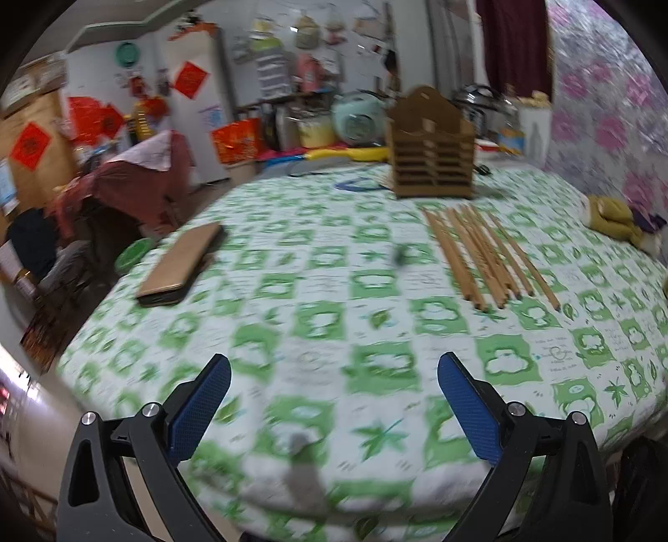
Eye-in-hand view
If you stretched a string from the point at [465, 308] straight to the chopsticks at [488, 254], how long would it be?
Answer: about 98 millimeters
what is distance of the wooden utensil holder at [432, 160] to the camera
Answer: about 358 millimeters
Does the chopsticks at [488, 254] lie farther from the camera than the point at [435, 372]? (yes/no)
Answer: yes
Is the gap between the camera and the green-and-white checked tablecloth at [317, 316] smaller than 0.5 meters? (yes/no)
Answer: yes
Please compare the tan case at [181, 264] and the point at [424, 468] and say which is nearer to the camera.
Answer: the point at [424, 468]
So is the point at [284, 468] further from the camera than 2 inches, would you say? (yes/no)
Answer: yes
